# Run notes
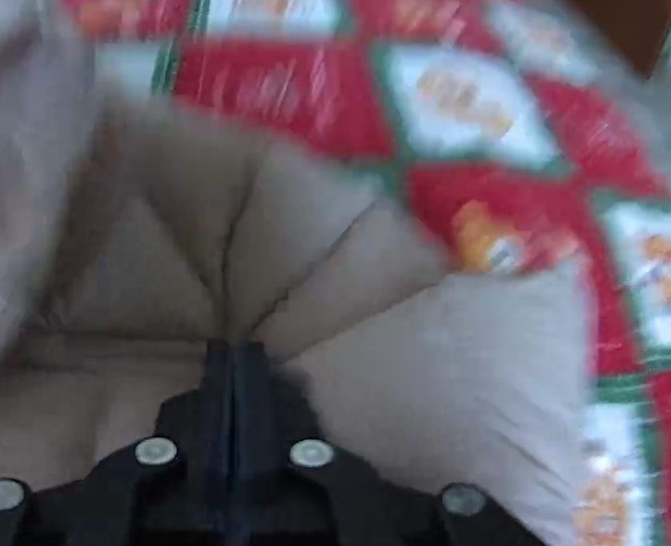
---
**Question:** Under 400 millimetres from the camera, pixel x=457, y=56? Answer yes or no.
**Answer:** Yes

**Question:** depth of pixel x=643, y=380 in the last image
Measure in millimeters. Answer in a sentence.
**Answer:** In camera coordinates, pixel x=643, y=380 in the last image has a depth of 171 millimetres.

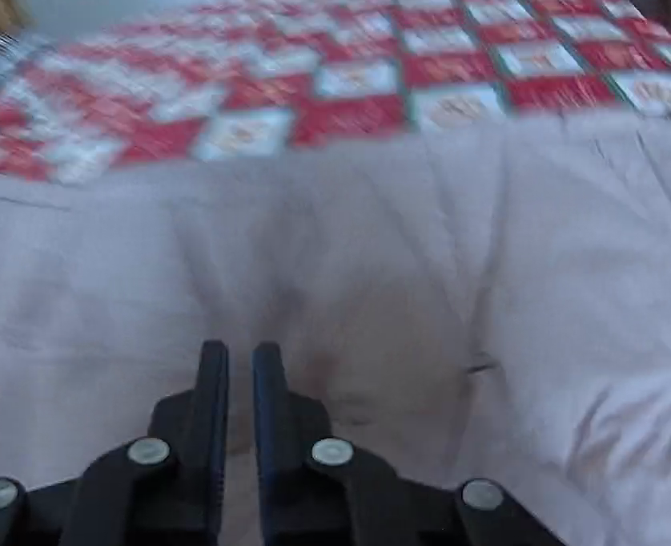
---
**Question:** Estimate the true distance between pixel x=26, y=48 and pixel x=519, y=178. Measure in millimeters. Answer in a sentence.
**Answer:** The segment joining pixel x=26, y=48 and pixel x=519, y=178 has a length of 1478 millimetres.

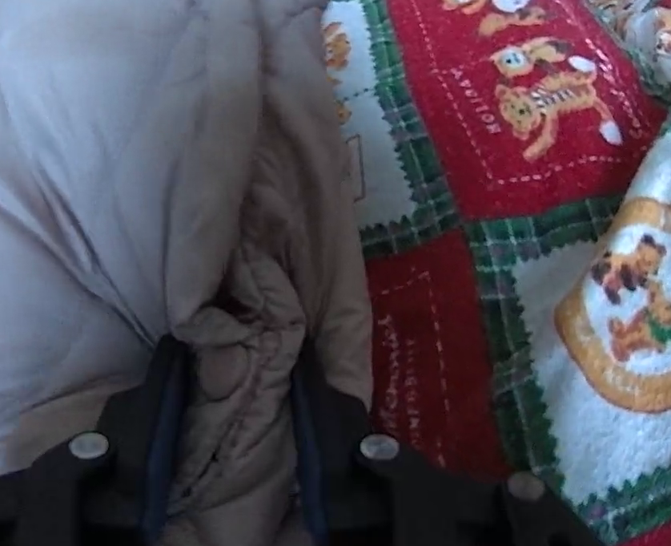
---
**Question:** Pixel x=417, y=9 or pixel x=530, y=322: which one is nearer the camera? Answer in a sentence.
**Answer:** From the camera's viewpoint, the closer of pixel x=417, y=9 and pixel x=530, y=322 is pixel x=530, y=322.

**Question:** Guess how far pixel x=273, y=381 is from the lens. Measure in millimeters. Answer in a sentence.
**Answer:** The distance between the lens and pixel x=273, y=381 is 103 millimetres.

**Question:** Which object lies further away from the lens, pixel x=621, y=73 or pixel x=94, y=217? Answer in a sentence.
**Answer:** In terms of distance to the camera, between pixel x=621, y=73 and pixel x=94, y=217 the larger belongs to pixel x=621, y=73.

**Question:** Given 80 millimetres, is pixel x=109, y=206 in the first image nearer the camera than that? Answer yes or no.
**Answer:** No

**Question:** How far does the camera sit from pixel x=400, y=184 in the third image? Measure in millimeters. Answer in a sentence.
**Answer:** The camera sees pixel x=400, y=184 in the third image at a depth of 153 millimetres.

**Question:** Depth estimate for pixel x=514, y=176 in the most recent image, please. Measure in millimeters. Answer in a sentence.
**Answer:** Relative to the camera, pixel x=514, y=176 in the most recent image sits at a depth of 140 millimetres.

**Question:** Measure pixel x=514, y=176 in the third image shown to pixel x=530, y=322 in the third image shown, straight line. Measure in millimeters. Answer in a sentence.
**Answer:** The distance from pixel x=514, y=176 in the third image shown to pixel x=530, y=322 in the third image shown is 47 millimetres.

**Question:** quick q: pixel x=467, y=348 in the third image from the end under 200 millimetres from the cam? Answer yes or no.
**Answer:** Yes

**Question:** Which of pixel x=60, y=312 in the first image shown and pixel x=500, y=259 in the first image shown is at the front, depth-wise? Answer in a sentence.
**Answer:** Comparing how far pixel x=60, y=312 in the first image shown and pixel x=500, y=259 in the first image shown are from the camera, the nearer is pixel x=60, y=312 in the first image shown.

